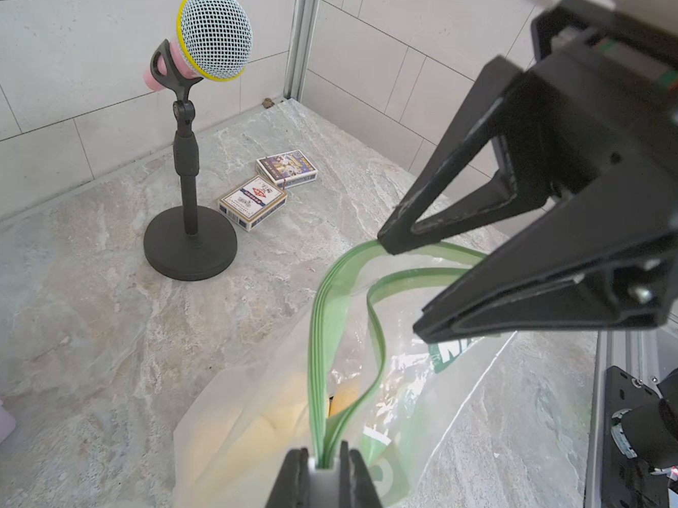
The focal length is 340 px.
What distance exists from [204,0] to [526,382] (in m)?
0.51

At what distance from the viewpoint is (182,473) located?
0.28 meters

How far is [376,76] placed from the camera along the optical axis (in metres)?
0.68

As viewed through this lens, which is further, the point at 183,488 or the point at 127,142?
the point at 127,142

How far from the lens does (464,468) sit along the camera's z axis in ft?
1.18

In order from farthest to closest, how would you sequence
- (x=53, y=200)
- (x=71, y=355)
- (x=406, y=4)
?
(x=406, y=4)
(x=53, y=200)
(x=71, y=355)

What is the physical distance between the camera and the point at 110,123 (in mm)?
467

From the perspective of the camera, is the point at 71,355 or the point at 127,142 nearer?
the point at 71,355

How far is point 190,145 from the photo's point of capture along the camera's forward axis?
1.100 ft

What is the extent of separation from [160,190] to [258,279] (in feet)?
0.63

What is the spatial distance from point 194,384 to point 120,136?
1.192ft

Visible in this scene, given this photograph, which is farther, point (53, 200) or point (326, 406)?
point (53, 200)

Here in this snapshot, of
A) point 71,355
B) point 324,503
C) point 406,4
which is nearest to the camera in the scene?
point 324,503

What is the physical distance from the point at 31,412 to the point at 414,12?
28.06 inches

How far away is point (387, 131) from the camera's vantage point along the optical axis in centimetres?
71.8

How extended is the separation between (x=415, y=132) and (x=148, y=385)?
1.983 ft

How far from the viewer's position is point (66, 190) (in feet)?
1.50

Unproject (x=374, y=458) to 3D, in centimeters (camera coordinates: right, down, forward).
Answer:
(3.1, 17.1, 30.0)

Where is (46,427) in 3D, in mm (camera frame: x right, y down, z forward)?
(-251, 139, 280)

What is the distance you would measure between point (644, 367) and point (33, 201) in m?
0.88

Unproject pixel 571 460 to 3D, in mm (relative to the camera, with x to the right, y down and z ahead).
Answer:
(272, 228, 401)

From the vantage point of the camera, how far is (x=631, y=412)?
0.42 metres

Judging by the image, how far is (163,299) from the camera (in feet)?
1.25
